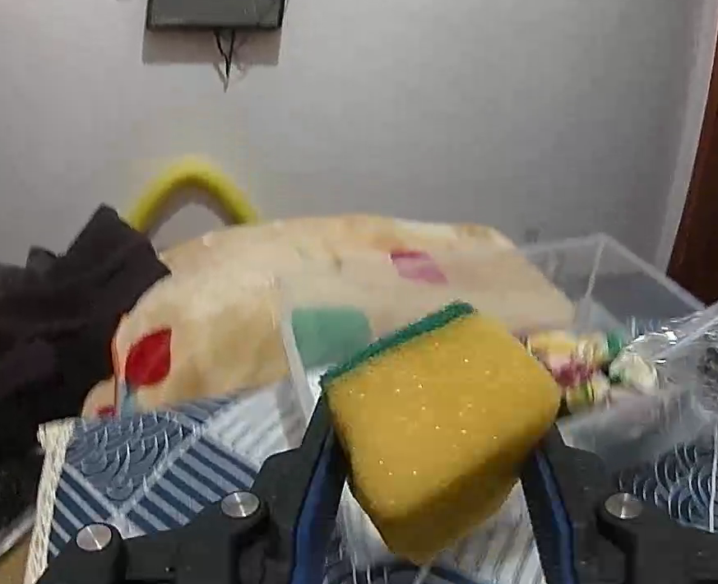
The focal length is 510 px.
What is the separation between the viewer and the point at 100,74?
48.66 inches

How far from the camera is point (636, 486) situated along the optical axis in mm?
242

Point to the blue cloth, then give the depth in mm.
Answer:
(171, 475), 251 mm

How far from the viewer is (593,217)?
1.990 metres

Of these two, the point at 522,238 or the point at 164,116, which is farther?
the point at 522,238

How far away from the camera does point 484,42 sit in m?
1.515

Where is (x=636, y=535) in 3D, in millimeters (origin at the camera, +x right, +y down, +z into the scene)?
(42, 39, 65)

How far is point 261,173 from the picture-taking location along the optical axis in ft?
4.999

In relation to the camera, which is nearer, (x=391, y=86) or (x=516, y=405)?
(x=516, y=405)

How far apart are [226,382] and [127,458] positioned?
29.7 cm

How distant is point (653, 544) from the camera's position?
6.1 centimetres

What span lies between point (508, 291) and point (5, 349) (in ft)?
2.327

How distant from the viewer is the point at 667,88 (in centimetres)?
179.5

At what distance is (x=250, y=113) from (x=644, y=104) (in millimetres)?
1602

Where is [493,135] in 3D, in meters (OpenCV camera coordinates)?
(0.465, -0.558, 1.686)

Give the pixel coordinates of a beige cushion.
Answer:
[352,261]

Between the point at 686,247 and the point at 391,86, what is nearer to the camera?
the point at 391,86

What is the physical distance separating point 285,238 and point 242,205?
0.761 meters

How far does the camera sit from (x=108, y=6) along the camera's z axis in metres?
1.150
